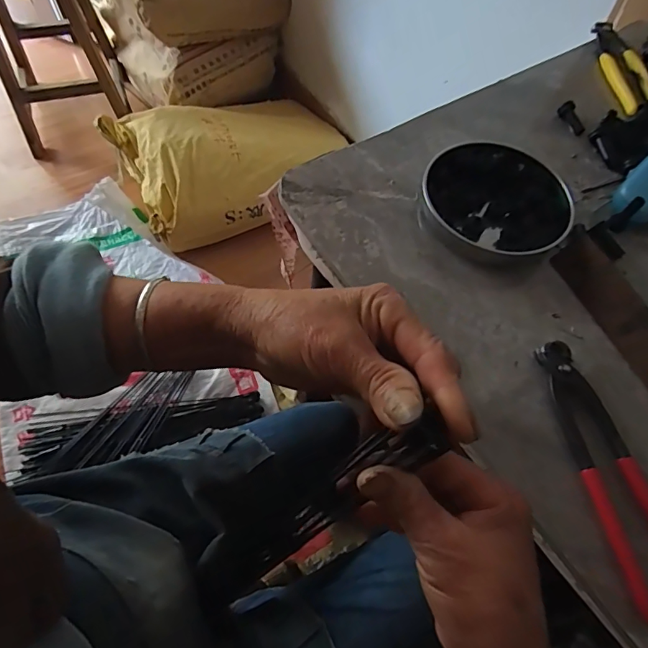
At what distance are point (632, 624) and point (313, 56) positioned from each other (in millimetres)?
1725

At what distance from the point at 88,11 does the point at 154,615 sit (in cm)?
198.5

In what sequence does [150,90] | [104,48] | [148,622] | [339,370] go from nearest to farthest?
[339,370]
[148,622]
[150,90]
[104,48]

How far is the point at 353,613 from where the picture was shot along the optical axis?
0.460 m

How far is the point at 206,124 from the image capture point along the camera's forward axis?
51.67 inches

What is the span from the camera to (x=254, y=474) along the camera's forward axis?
0.521 metres

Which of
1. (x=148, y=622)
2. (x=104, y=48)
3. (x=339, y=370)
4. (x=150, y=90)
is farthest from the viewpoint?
(x=104, y=48)

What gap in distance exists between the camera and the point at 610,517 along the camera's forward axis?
330mm

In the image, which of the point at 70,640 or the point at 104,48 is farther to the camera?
the point at 104,48

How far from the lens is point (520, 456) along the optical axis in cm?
34.9

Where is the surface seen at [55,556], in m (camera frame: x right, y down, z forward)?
(-0.154, 0.134, 0.258)

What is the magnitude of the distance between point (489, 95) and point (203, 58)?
1.226 m

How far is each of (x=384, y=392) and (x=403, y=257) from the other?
0.243 metres

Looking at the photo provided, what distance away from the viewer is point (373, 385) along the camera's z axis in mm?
215

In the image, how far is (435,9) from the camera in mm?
1459

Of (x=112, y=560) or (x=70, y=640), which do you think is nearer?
(x=70, y=640)

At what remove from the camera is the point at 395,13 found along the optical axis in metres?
1.487

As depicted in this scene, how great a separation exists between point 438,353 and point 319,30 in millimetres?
1673

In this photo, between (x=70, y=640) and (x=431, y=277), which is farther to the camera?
(x=431, y=277)

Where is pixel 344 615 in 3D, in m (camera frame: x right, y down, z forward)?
(0.021, 0.298, 0.461)

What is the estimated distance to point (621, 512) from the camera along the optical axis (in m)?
0.334

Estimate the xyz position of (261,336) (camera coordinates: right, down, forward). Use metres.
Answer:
(-0.033, 0.007, 0.241)

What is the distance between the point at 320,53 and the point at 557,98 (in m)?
1.249
